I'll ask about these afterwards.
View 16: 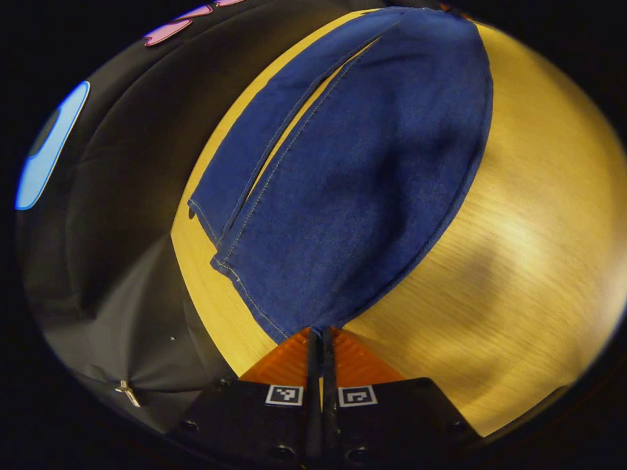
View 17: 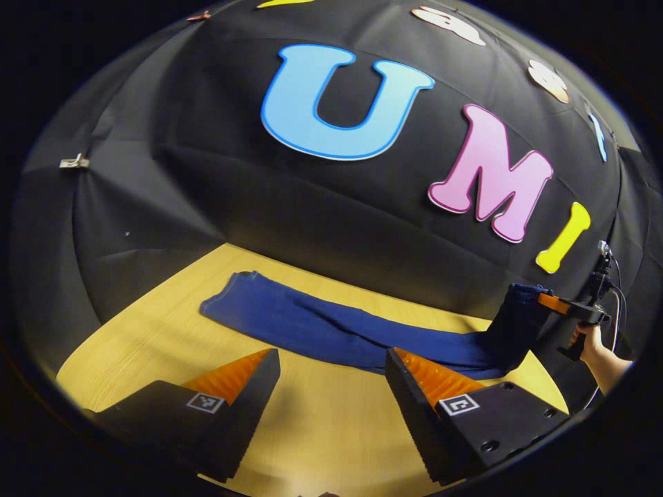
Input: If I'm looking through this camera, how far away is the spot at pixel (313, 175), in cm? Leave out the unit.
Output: 44.5
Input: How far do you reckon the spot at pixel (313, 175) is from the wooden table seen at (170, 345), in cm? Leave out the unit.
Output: 46.9
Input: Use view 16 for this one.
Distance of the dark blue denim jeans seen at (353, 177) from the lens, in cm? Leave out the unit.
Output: 15.1
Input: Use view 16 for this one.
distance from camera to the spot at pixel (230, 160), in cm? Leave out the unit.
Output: 28.0
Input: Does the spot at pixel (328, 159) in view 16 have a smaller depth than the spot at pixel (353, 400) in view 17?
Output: Yes
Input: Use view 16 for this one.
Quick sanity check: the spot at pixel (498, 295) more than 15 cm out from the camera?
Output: No
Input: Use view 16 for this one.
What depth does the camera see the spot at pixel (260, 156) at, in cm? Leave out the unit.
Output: 23.2
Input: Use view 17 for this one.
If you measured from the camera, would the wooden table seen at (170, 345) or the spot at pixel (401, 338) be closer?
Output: wooden table seen at (170, 345)
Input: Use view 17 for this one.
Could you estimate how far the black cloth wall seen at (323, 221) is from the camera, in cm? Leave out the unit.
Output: 51.9
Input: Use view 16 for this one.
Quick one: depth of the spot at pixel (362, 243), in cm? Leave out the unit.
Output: 13.9
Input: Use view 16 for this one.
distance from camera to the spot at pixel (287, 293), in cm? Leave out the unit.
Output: 17.2
